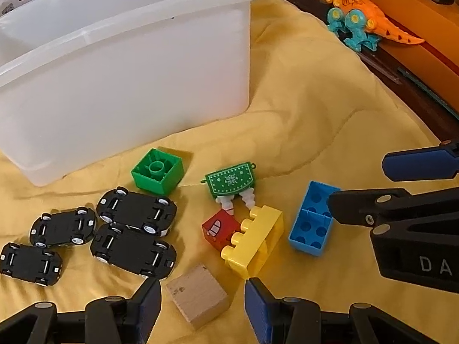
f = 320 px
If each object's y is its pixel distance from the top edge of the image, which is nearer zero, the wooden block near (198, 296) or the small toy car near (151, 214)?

the small toy car

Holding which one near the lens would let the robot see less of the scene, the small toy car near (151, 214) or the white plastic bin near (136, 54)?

the white plastic bin

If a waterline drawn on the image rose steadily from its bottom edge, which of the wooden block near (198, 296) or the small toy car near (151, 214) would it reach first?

the wooden block

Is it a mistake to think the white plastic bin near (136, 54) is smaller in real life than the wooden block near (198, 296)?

yes

